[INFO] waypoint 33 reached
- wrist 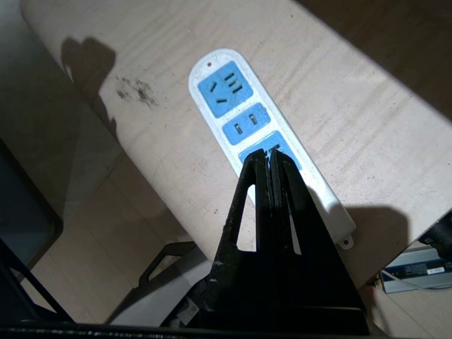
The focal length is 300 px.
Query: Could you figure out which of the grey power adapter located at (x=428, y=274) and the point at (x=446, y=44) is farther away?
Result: the grey power adapter located at (x=428, y=274)
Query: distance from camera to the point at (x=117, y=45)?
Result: 31.6 cm
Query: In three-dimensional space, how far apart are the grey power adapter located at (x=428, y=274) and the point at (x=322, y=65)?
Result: 81.5 cm
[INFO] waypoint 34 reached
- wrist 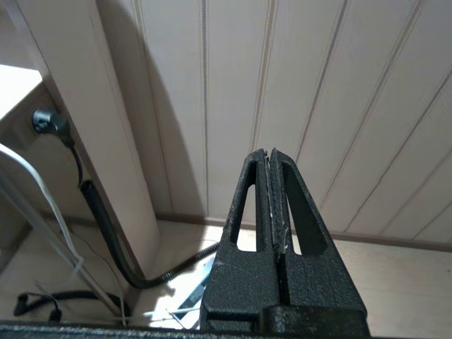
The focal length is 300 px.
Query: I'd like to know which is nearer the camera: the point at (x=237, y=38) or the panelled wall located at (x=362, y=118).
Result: the point at (x=237, y=38)
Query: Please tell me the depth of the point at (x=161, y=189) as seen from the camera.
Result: 101.9 cm
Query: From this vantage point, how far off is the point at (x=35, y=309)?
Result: 91.7 cm
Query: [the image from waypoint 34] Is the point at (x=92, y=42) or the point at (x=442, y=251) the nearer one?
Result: the point at (x=92, y=42)
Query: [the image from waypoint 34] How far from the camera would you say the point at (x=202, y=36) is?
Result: 58.3 cm
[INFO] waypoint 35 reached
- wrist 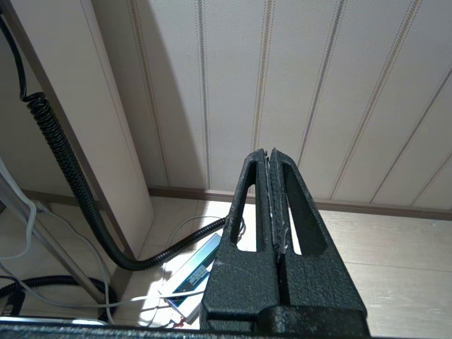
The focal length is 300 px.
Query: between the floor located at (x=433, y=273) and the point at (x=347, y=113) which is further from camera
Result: the floor located at (x=433, y=273)
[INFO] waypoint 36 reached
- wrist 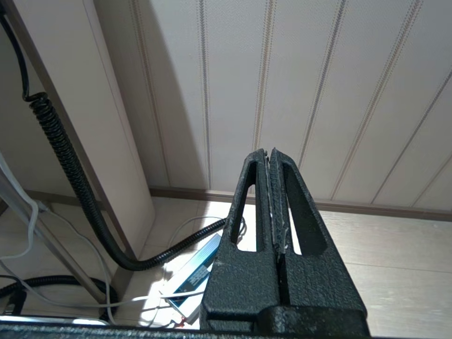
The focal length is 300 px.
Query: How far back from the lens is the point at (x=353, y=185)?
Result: 84.4 cm
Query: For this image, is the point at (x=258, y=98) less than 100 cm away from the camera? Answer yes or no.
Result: yes
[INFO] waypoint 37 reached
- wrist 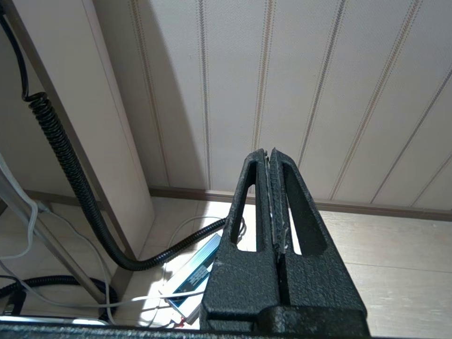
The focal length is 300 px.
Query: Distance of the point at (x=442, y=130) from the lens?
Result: 65.5 cm
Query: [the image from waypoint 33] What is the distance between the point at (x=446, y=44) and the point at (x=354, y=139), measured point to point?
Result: 9.6 cm
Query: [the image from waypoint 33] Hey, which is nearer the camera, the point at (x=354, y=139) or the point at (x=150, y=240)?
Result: the point at (x=354, y=139)
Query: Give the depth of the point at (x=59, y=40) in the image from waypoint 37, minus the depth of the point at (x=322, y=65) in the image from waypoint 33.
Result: 19.5 cm
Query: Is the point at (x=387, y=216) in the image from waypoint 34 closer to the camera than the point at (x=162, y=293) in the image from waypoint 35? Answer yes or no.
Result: no
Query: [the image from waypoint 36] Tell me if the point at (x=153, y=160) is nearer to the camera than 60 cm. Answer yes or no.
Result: no
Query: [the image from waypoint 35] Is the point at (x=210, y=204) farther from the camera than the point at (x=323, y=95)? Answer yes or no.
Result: yes
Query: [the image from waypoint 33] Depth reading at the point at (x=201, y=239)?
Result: 24.6 cm
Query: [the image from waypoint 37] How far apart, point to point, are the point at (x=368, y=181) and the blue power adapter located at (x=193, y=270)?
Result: 53.2 cm
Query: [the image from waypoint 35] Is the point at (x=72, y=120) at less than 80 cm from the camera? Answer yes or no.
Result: yes
